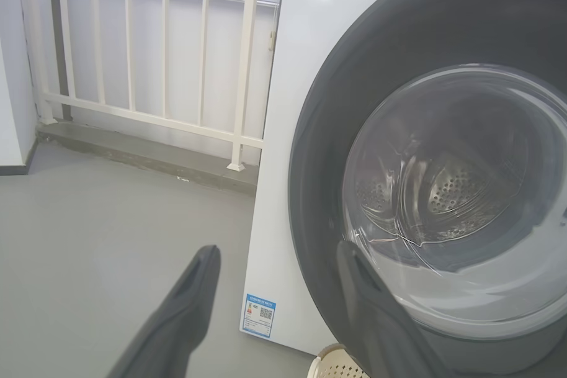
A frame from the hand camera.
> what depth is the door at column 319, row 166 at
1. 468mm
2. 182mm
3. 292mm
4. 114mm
1.
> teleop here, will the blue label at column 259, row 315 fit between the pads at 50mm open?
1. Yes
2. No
2.
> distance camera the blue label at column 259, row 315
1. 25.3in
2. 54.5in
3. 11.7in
1.
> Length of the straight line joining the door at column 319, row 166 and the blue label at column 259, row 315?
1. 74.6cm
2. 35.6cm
2.
